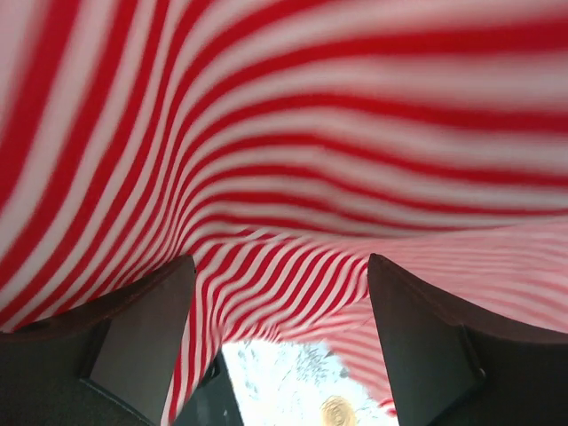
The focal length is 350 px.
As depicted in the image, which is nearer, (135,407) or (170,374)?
(135,407)

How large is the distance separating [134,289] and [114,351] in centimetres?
2.3

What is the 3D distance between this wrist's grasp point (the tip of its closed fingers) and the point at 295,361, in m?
0.252

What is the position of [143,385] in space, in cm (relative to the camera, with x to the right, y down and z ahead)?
(-3.9, 4.6, 9.5)

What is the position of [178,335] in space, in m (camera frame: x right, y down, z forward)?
(-0.038, 0.043, 0.126)

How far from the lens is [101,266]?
101 millimetres

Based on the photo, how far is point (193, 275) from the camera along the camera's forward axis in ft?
0.469

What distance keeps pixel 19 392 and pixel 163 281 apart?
0.055 meters

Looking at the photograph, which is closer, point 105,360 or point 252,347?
point 105,360

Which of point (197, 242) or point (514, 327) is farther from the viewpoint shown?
point (197, 242)

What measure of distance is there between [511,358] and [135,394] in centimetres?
8.6

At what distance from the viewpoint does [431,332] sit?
85 millimetres

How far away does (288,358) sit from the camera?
368mm

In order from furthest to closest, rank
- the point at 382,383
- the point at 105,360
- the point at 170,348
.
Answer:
the point at 382,383
the point at 170,348
the point at 105,360

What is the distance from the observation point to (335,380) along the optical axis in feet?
1.089

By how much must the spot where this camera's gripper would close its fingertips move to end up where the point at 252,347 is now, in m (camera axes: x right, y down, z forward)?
(-0.035, 0.131, 0.252)

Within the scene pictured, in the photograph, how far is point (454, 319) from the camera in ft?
0.256

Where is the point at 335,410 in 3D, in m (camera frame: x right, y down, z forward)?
(0.048, 0.181, 0.324)

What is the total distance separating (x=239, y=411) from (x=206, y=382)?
6.5cm

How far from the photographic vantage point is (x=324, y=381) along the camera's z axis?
0.338 m

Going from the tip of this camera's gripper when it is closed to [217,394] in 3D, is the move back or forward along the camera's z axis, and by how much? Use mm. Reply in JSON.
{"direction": "forward", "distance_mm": 268}

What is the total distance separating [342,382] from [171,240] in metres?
0.263

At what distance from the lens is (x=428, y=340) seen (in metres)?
0.087

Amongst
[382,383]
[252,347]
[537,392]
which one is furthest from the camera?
[252,347]

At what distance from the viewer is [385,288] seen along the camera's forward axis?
4.90 inches

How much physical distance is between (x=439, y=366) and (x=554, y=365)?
0.037m

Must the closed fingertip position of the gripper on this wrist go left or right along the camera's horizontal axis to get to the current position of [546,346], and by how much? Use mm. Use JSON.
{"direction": "right", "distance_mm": 38}
